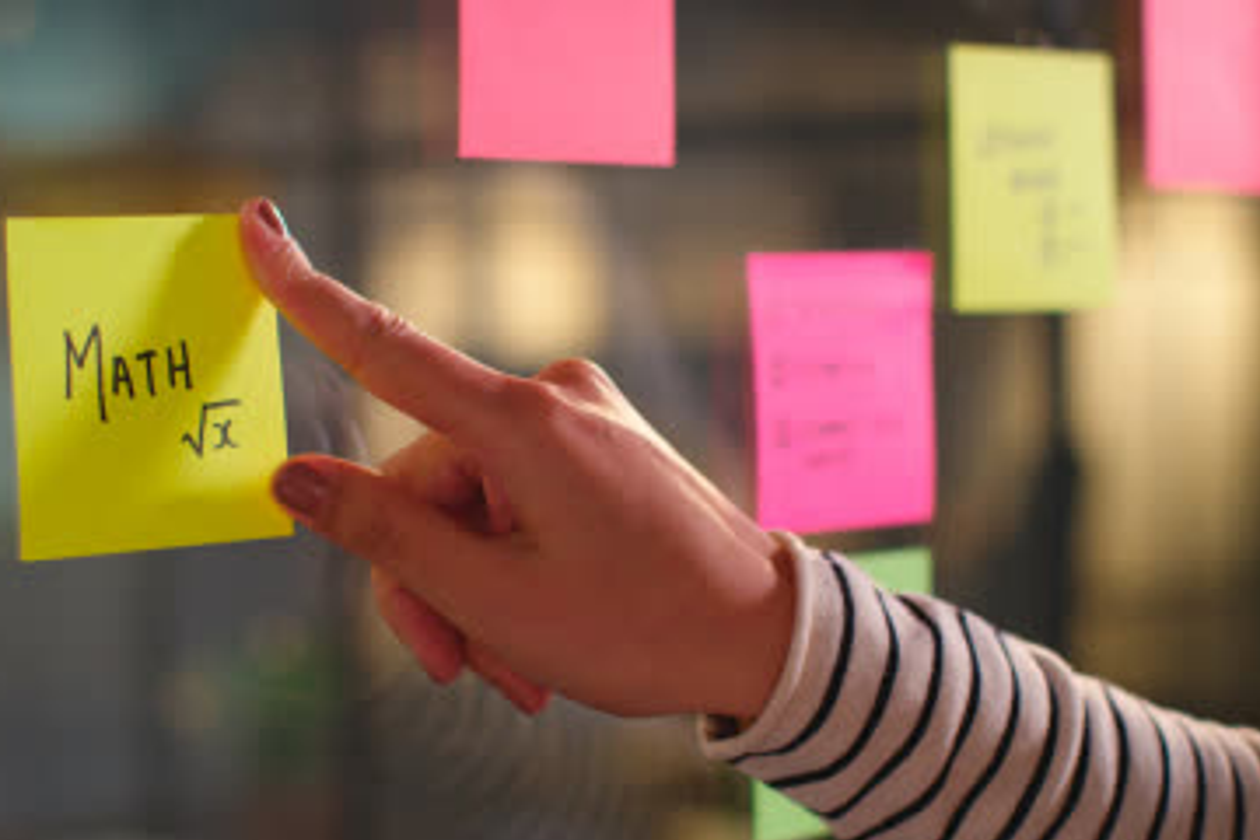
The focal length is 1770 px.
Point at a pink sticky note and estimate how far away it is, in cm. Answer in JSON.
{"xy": [841, 390], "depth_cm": 50.0}
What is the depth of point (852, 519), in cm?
50.5
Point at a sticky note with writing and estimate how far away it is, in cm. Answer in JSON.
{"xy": [141, 386], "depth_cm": 38.7}
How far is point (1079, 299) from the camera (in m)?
0.547
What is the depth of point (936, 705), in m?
0.419
